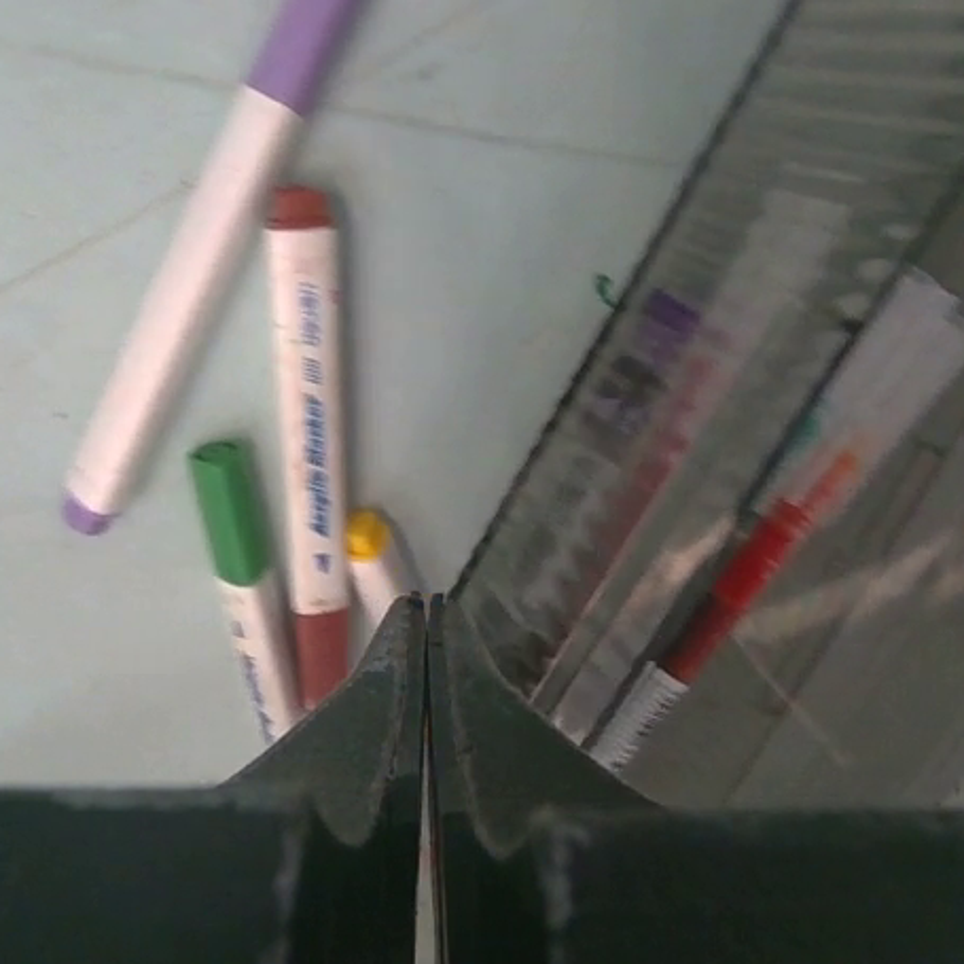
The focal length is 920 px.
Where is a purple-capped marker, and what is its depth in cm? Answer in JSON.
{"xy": [187, 318], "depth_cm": 17.6}
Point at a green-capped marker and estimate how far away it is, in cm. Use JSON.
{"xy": [242, 573], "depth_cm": 20.0}
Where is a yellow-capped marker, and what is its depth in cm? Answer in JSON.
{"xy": [373, 539], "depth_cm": 21.1}
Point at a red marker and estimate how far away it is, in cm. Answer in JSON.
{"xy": [308, 424], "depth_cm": 18.9}
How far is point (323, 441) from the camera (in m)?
0.191
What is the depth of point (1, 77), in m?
0.154
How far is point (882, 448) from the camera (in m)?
0.170
